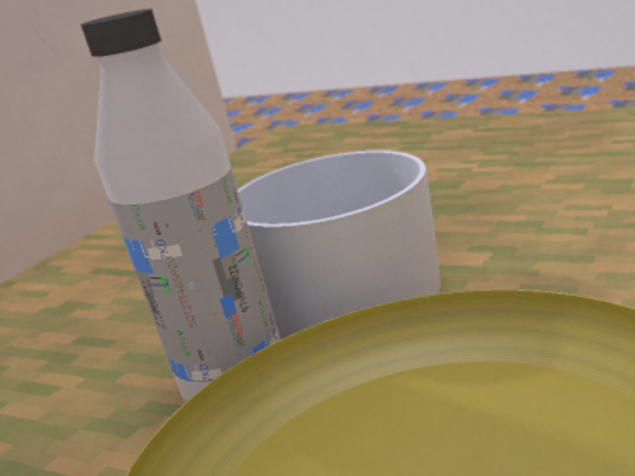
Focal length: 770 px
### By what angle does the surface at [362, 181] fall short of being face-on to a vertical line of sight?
Approximately 89°

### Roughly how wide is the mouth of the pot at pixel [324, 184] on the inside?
Approximately 10.9cm

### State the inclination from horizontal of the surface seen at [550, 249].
Approximately 0°

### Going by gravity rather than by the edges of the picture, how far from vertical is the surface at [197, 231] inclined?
Approximately 0°

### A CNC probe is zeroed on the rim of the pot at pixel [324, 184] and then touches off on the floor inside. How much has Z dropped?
Approximately 6.5cm

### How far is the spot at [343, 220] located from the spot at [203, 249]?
Approximately 7.3cm

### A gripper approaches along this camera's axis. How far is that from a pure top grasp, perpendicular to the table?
Approximately 69°

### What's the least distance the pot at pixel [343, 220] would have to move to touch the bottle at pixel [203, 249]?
Approximately 0.7cm

